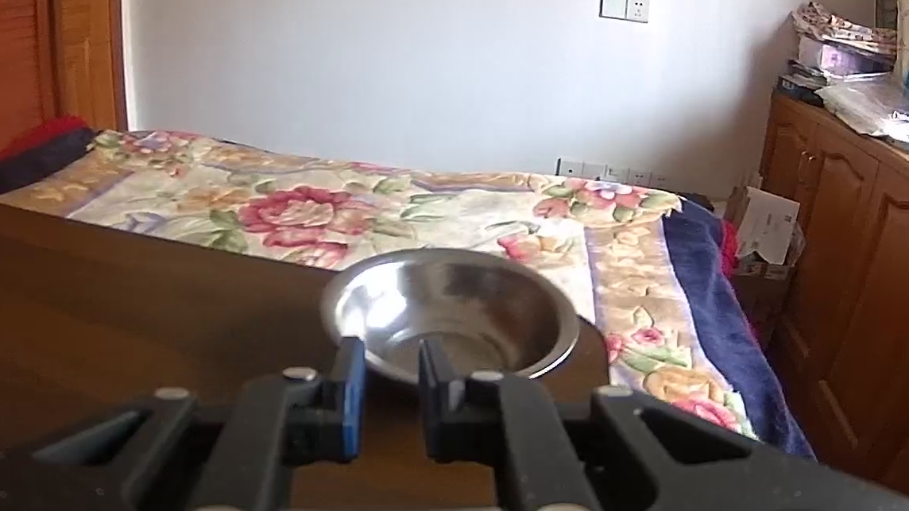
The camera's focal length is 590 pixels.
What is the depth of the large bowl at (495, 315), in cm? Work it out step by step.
Real size ≈ 12.7 cm
Edge pixels: (323, 321), (573, 308)
Size in the image = sqrt((573 - 323)^2 + (321 - 308)^2) = 250 px
Depth = focal length * real size / size in the image = 590 * 12.7 / 250 = 30.0 cm
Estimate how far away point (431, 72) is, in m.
1.969
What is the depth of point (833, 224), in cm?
123.7
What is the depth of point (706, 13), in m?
1.666
